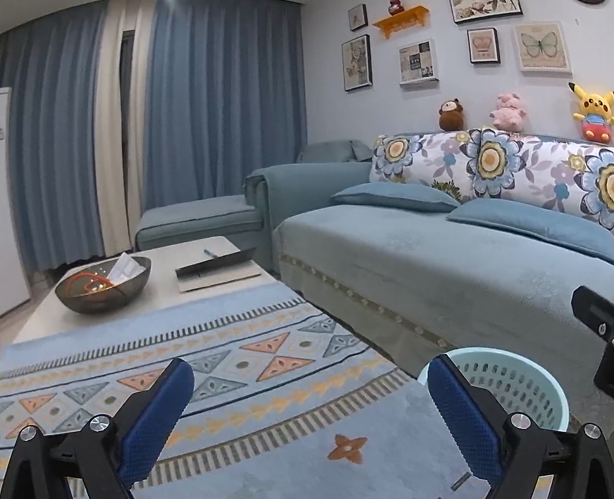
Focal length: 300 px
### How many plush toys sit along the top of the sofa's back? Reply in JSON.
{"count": 3}

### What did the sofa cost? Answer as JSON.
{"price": null, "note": "can't tell from the photo"}

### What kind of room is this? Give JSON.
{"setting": "living room"}

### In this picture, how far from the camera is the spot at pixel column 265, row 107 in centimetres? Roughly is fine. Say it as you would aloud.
Two hundred fifty-three centimetres

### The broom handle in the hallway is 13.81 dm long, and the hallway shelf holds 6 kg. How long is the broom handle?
It's 13.81 dm long.

